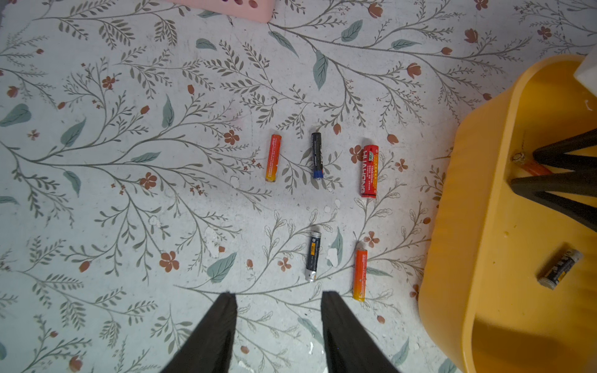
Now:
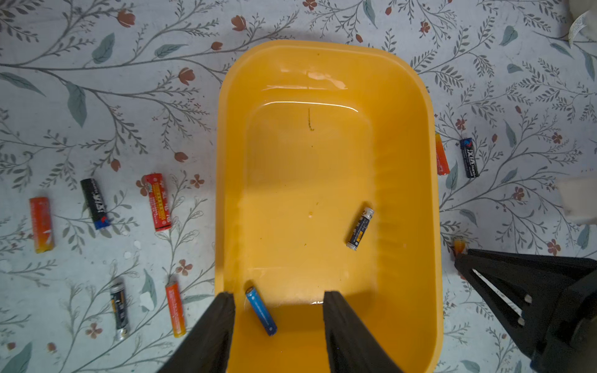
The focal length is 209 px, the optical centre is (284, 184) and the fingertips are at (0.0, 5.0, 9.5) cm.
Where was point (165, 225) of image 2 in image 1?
[374, 194]
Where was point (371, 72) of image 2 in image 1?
out of view
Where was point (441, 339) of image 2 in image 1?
out of view
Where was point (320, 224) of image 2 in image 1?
[513, 248]
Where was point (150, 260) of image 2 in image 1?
[344, 221]
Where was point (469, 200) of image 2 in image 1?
out of view
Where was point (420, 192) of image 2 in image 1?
out of view
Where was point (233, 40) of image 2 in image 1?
[462, 49]
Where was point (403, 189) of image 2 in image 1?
out of view
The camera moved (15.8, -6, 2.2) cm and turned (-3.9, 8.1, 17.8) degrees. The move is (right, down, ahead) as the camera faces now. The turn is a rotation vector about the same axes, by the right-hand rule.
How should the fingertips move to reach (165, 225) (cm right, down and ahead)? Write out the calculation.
Match in image 1: (374, 194)
Lens distortion: small
Corrected for the turn = (374, 194) rotated by (3.9, -8.1, -17.8) degrees = (338, 158)
Disparity in x = 338 - 165 = 173 px
Pixels from centre = 338 - 284 = 54 px
Depth = (focal length · move right - pixels from centre · move ahead) / disparity = (209 · 15.8 - 54 · 2.2) / 173 = (3302.2 - 118.8) / 173 = 3183.4 / 173 = 18.4 cm
Right of the camera ≈ -10.4 cm
Down from the camera ≈ 3.4 cm
Offset = (right, down, depth) - fingertips = (-10.4, 3.4, 18.4) - (0.0, 5.0, 9.5) = (-10.4, -1.6, 8.9) cm
Between the fingers? no
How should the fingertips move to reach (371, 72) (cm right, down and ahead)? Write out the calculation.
Match in image 1: out of view, so can't triangulate
Estimated depth ≈ 17.4 cm
Right of the camera ≈ 7.3 cm
Down from the camera ≈ -8.8 cm
Offset = (right, down, depth) - fingertips = (7.3, -8.8, 17.4) - (0.0, 5.0, 9.5) = (7.3, -13.8, 7.9) cm
Between the fingers? no
